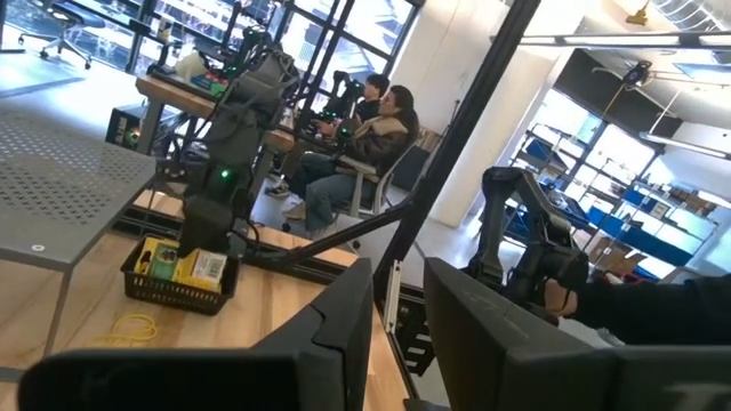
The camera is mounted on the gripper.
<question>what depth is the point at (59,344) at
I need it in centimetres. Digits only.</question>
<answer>42.4</answer>
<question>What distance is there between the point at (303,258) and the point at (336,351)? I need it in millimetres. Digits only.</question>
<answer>736</answer>
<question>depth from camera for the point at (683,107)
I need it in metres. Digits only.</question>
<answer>4.421</answer>
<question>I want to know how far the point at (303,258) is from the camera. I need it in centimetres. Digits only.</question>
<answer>77.6</answer>
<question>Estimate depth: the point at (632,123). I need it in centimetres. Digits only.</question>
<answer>474.8</answer>
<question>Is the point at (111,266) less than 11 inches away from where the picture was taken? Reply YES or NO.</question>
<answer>NO</answer>
